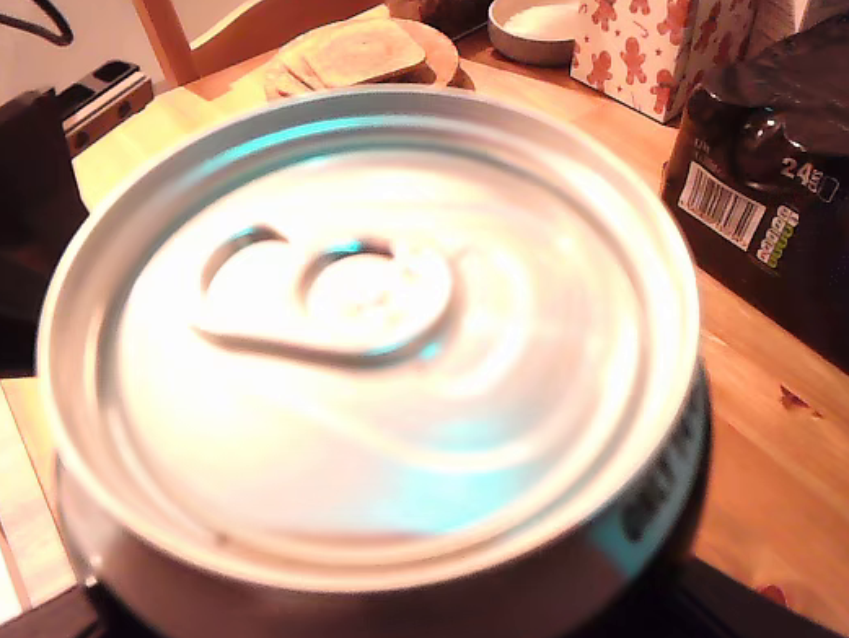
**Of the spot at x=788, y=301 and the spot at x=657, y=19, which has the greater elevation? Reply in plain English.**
The spot at x=657, y=19 is higher.

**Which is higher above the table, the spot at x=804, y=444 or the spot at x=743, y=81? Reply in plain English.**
The spot at x=743, y=81 is higher.

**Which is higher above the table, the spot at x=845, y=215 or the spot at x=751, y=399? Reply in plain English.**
The spot at x=845, y=215 is higher.

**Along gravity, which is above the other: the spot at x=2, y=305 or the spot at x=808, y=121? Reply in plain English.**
The spot at x=2, y=305 is higher.

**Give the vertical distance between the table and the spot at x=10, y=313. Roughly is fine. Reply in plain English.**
Its height is 10 inches.

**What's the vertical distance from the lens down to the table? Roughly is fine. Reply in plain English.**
It's 15 inches up.

